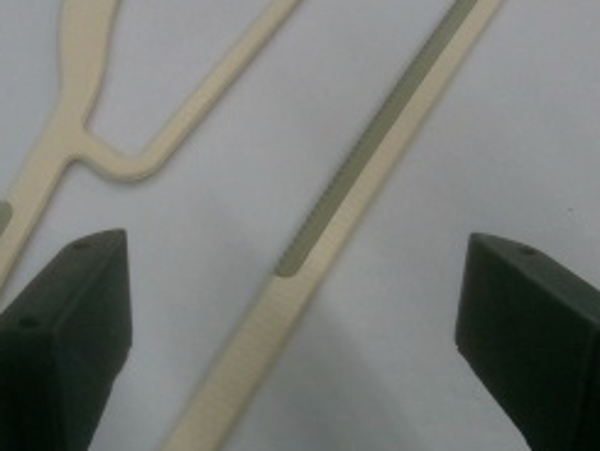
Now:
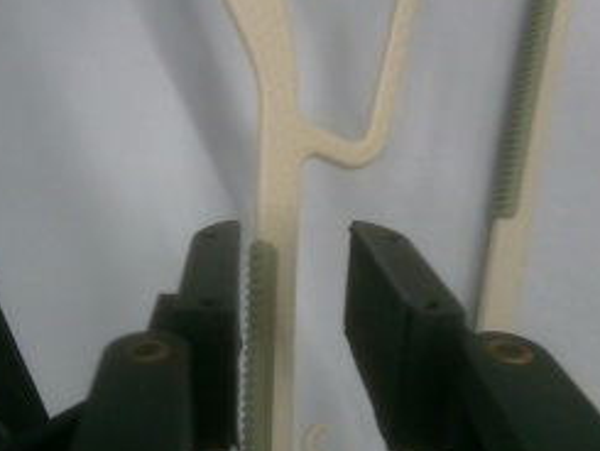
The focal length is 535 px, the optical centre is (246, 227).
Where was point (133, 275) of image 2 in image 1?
hidden
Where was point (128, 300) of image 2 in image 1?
out of view
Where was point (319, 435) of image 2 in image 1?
out of view
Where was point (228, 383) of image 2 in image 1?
on the gripper
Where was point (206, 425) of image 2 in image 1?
on the gripper
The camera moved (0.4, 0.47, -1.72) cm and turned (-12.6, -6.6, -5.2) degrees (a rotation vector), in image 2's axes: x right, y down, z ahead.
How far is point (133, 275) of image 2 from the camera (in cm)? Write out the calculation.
In image 1: hidden, so can't triangulate
Depth by eye ≈ 16.1 cm
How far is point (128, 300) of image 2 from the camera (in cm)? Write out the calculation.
In image 1: out of view, so can't triangulate
Depth by eye ≈ 16.0 cm
